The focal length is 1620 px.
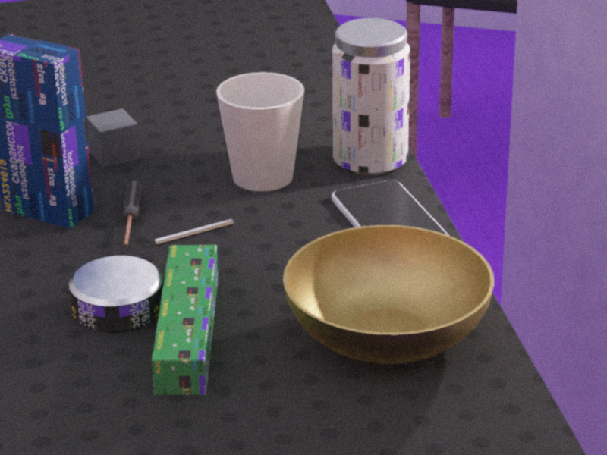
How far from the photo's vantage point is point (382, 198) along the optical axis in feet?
5.409

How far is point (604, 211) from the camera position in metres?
2.061

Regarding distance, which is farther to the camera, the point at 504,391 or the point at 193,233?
the point at 193,233

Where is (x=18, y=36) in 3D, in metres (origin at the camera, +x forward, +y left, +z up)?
(1.589, 0.280, 0.187)

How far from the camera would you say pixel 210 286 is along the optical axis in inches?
57.13

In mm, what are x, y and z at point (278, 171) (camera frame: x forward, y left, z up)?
(1673, 26, 58)

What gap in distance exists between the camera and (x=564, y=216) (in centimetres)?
221.6

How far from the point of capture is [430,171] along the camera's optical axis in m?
3.550

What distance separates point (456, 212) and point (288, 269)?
198.5 centimetres

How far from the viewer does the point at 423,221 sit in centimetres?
160.6

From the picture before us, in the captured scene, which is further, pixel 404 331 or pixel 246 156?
pixel 246 156

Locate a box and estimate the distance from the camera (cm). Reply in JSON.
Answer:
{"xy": [43, 132], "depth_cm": 157.6}

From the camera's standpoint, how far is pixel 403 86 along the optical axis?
1.672 m

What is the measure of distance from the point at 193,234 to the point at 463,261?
289 mm

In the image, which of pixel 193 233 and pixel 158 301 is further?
pixel 193 233

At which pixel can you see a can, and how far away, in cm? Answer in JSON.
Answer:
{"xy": [116, 293], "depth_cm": 144.4}

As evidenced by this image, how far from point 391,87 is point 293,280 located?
0.308m

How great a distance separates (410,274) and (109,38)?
709mm

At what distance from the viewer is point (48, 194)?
5.285 feet
